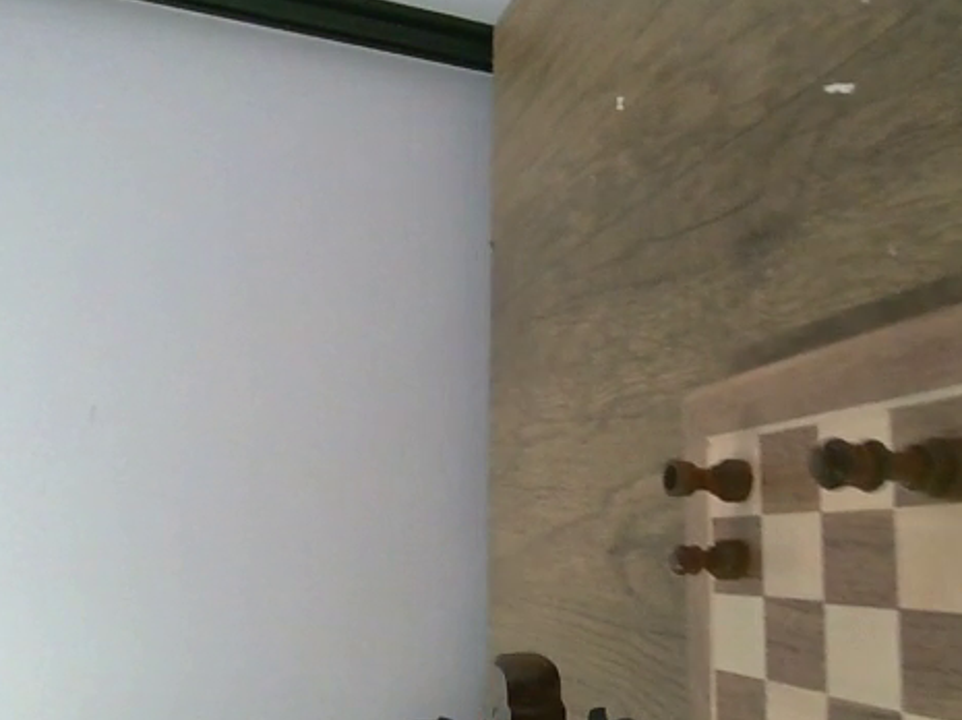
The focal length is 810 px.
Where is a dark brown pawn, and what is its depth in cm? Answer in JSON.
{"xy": [729, 481], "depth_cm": 30.1}
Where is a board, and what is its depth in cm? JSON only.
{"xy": [932, 681], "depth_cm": 22.6}
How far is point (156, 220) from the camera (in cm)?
63.2
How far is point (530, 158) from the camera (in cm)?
58.4
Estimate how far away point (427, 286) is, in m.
0.706
